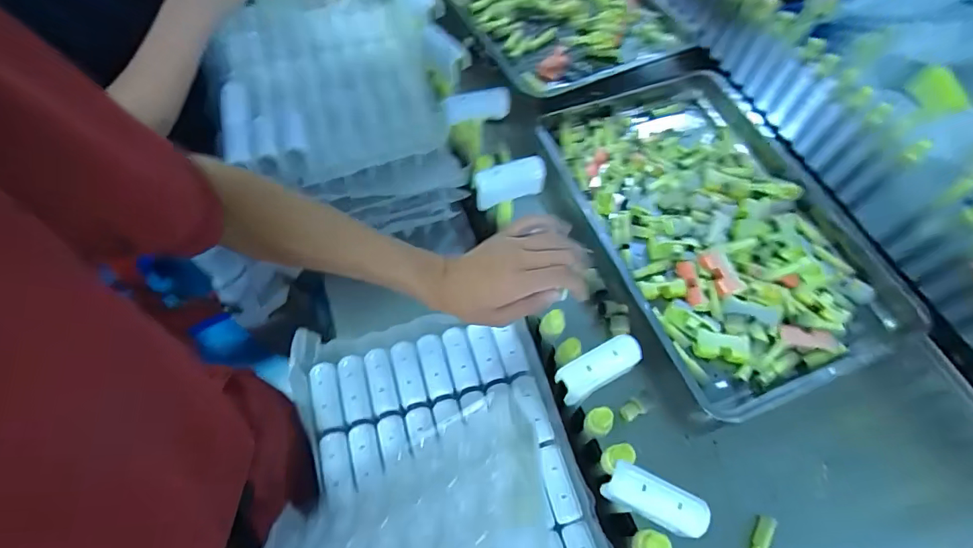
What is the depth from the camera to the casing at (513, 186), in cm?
54.2
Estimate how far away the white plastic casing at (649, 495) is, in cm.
38.2
